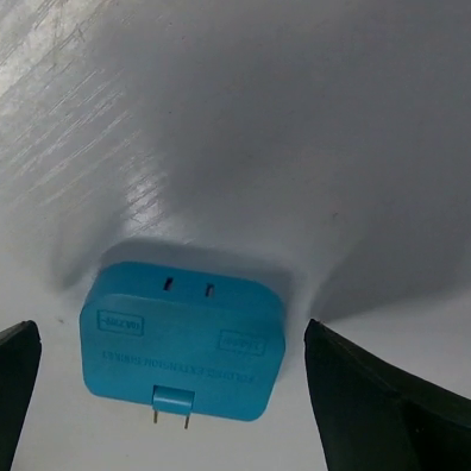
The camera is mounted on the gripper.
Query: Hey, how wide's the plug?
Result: 6.4 centimetres
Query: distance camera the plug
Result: 14.4 centimetres
